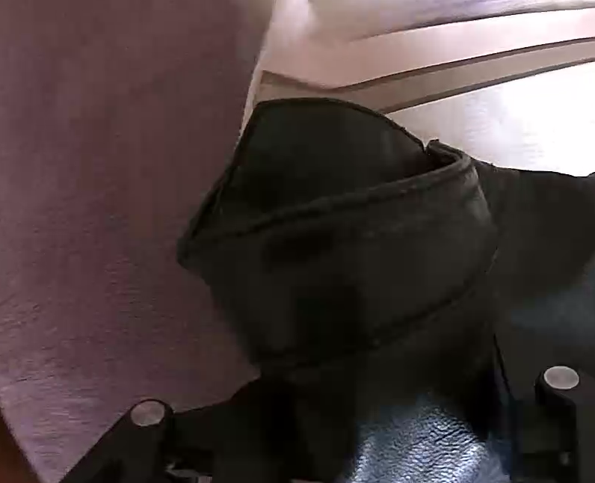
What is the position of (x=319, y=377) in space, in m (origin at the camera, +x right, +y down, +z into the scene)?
(0.003, 0.027, 0.089)

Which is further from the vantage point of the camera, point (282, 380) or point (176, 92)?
point (176, 92)

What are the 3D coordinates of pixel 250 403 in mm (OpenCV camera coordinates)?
(-11, 32, 87)

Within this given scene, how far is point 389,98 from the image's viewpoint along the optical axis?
288 millimetres

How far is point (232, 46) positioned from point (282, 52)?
33 millimetres

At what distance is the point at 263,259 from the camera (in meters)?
0.085

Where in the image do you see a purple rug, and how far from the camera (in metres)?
[80,113], 0.253 metres

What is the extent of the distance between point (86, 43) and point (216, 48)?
8.9 centimetres

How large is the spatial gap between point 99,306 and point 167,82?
0.137m

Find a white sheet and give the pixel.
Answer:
[566, 120]

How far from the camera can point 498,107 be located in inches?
12.27

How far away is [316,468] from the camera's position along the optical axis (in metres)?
0.082

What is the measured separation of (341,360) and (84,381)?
0.705 ft

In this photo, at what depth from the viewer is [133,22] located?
0.860 feet

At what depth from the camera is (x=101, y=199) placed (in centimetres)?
25.2

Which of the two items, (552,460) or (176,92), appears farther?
(176,92)

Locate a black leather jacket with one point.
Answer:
(356, 247)

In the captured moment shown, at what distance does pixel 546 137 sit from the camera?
32.0 cm

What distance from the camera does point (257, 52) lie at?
0.900 feet

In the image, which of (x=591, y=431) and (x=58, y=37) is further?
(x=58, y=37)
